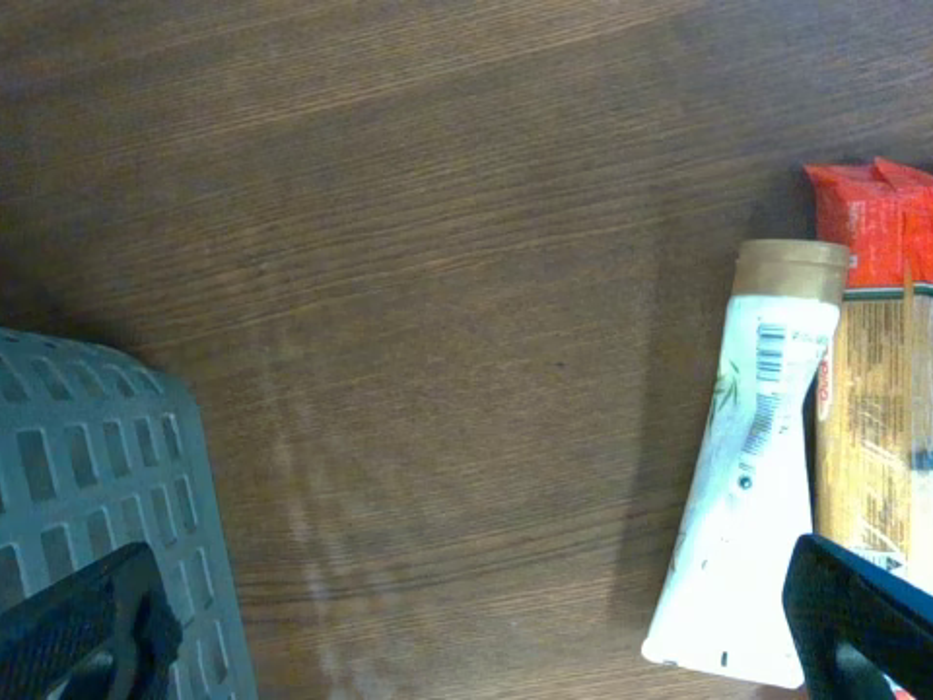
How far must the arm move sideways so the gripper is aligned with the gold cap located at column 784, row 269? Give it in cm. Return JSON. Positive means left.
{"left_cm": -13.8}
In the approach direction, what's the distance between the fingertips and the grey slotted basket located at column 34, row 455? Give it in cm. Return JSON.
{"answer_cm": 10.9}
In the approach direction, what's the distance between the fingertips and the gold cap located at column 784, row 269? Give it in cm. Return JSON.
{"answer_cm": 20.1}
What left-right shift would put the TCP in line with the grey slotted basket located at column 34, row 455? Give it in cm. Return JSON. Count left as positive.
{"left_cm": 15.5}
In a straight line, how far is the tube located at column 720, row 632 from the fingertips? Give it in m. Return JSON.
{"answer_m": 0.265}
